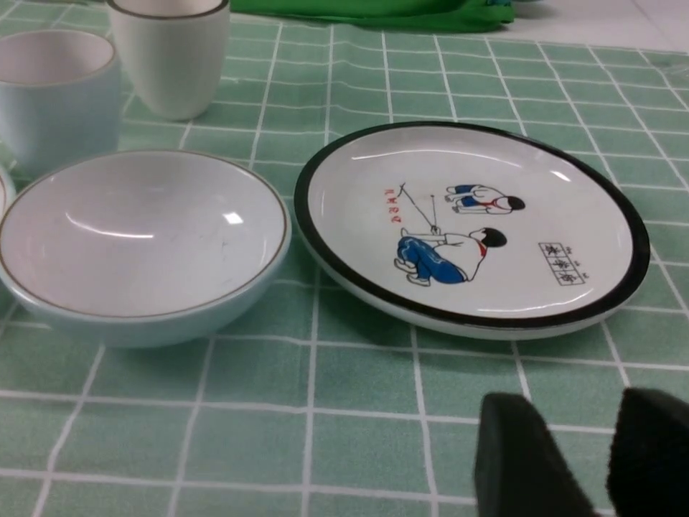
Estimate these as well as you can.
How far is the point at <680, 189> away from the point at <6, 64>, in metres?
0.426
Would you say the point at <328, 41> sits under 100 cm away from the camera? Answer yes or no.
Yes.
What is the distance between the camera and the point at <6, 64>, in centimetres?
36.3
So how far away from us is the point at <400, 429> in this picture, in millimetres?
277
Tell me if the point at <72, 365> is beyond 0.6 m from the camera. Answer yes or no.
No.
